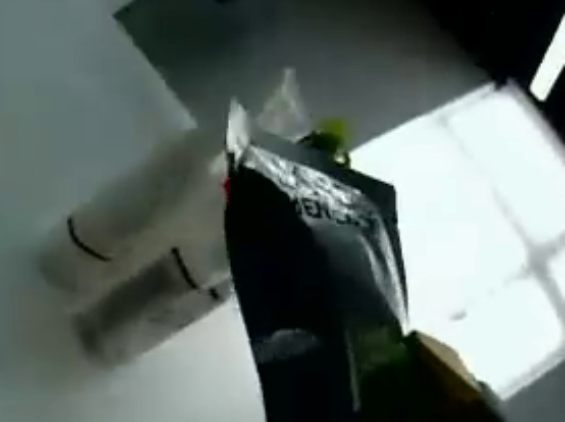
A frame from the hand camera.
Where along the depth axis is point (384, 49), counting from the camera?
About 9.0 feet

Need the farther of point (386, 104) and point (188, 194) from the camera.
Point (386, 104)

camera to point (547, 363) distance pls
About 6.5 feet

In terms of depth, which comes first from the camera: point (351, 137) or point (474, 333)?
Point (474, 333)

